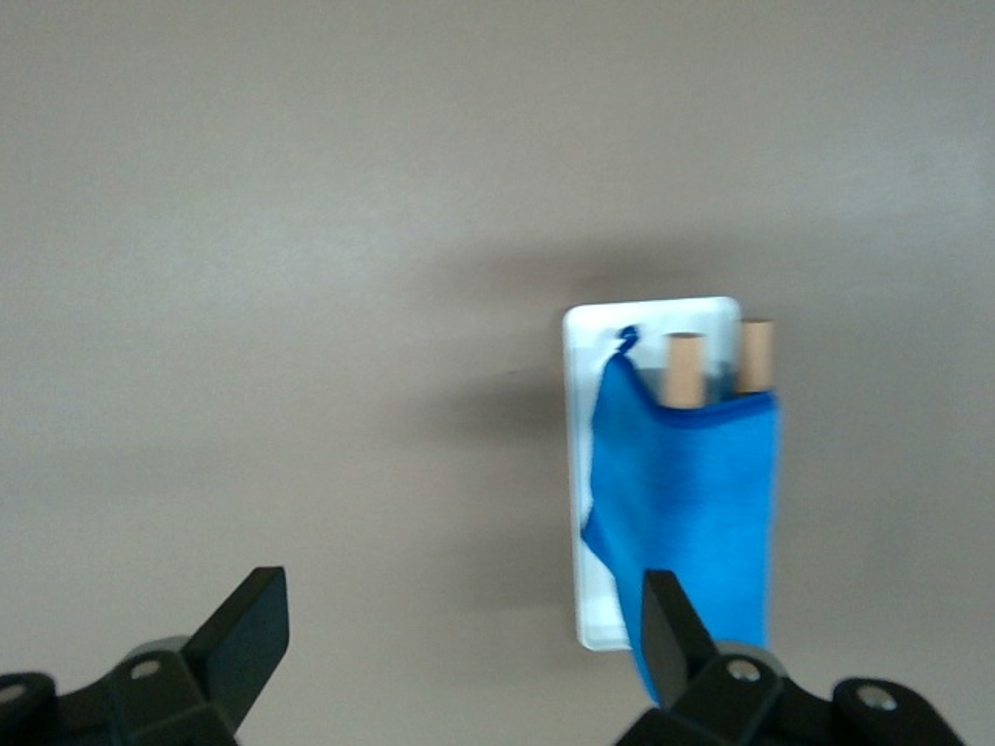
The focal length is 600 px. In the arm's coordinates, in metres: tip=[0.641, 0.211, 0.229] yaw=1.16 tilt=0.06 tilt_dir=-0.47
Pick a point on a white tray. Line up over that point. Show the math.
White tray: at (593, 327)
Spot straight below the gripper: (488, 419)
Error right in the picture ≈ 0.068 m
Error up in the picture ≈ 0.060 m
Picture right, in the arm's axes = (cos(yaw), sin(yaw)) = (cos(1.16), sin(1.16)) = (0.399, 0.917)
Picture up, in the arm's axes = (-sin(yaw), cos(yaw)) = (-0.917, 0.399)
Move = error right × picture right + error up × picture up = 0.068 × (0.399, 0.917) + 0.060 × (-0.917, 0.399) = (-0.028, 0.086) m
Target = tip + move = (0.641, 0.211) + (-0.028, 0.086) = (0.613, 0.297) m
Distance to move = √((-0.028)² + 0.086²) = 0.090 m
Lined up to begin with (within 0.02 m)? 0.090 ≥ 0.02, so no
